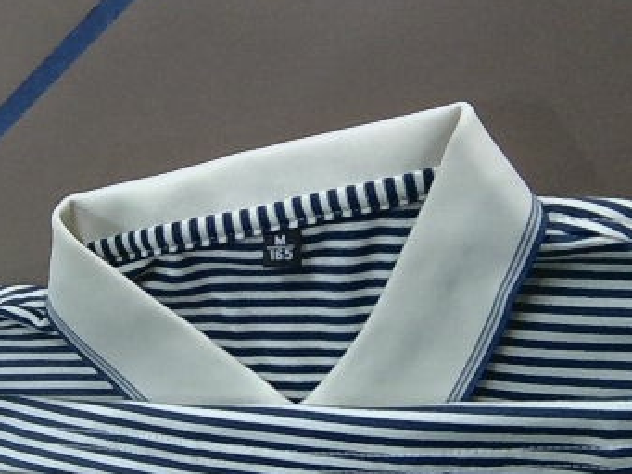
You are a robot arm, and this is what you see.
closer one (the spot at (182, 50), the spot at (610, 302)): the spot at (610, 302)
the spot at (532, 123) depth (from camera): 294 millimeters
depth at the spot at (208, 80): 320 millimeters
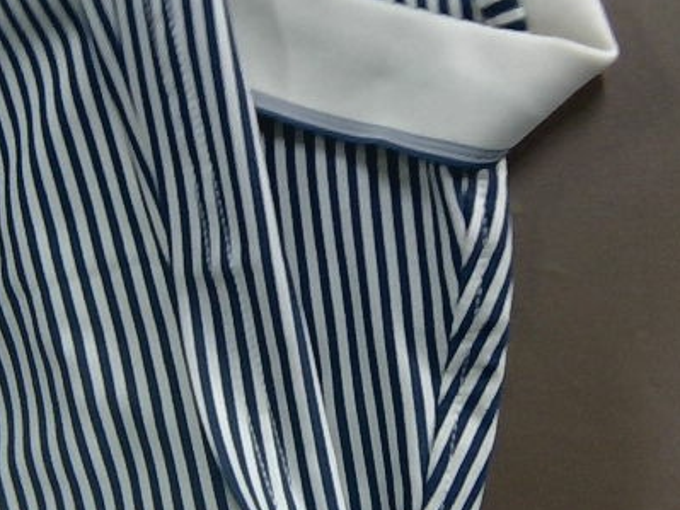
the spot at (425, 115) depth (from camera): 219 millimeters
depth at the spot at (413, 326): 224 millimeters
